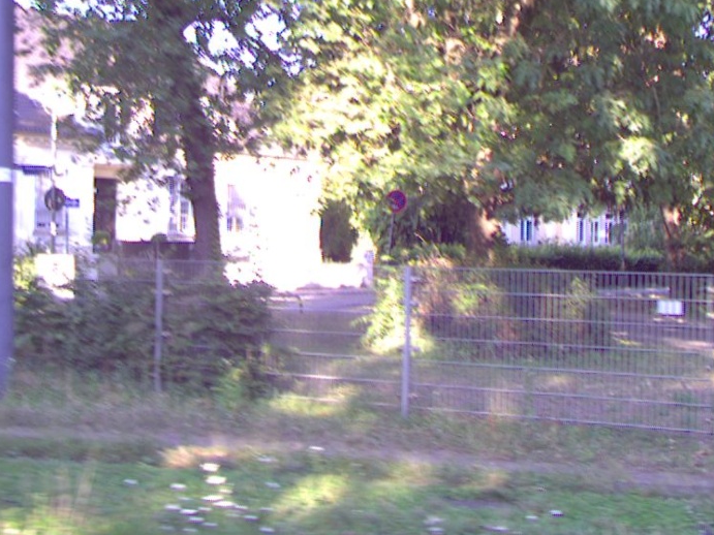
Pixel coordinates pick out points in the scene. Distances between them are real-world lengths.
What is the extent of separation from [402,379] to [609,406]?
227cm

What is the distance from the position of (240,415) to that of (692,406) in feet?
13.6

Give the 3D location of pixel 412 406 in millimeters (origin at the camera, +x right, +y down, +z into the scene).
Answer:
(473, 1166, 9037)

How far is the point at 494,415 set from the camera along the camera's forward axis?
917 centimetres

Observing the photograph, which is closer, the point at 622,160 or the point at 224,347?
the point at 224,347

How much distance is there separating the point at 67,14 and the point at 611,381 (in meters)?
6.54

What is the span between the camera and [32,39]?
976 centimetres

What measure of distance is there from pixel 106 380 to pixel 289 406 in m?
2.15

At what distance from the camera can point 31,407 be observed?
28.1ft

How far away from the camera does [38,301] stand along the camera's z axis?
1097 centimetres

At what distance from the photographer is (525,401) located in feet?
32.3

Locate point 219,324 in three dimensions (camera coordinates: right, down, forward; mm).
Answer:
(-1340, 537, 9850)

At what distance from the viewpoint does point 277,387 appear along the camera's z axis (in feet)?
33.0

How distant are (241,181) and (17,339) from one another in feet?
102

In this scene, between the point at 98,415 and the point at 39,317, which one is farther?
the point at 39,317

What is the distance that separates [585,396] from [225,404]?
3.57m

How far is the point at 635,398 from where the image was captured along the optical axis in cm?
1013

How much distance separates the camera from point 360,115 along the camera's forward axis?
34.7 ft

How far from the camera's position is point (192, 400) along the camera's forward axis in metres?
8.92

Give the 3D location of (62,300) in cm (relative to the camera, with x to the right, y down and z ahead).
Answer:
(-311, 33, 1060)

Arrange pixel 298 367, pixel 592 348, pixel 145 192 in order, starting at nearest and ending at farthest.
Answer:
pixel 298 367, pixel 592 348, pixel 145 192

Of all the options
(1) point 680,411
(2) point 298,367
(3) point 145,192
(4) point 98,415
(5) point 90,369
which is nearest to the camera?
(4) point 98,415

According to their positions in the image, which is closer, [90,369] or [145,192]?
[90,369]
